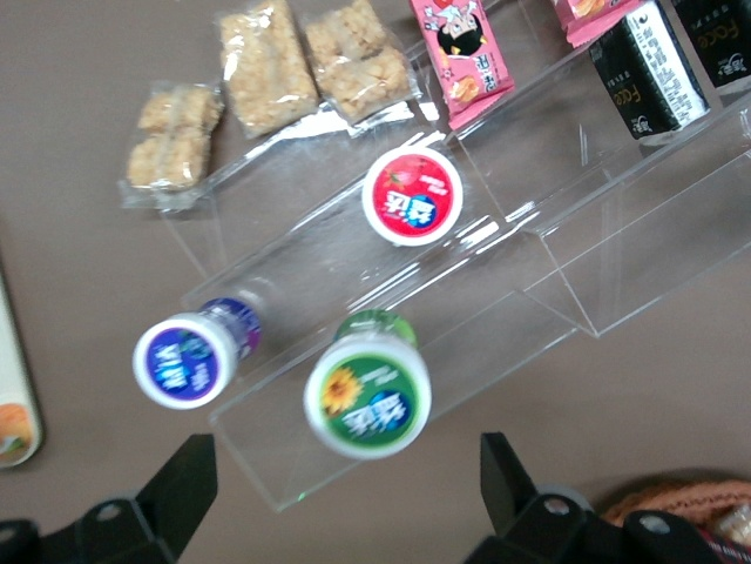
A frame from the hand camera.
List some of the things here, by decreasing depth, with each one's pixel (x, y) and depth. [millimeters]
clear acrylic display tray: [569, 223], 412 mm
brown woven basket: [702, 503], 388 mm
packaged rice cracker: [170, 146], 375 mm
packaged rice cracker: [269, 82], 372 mm
packaged rice cracker: [360, 68], 354 mm
pink snack packet: [465, 54], 333 mm
black snack packet: [641, 62], 261 mm

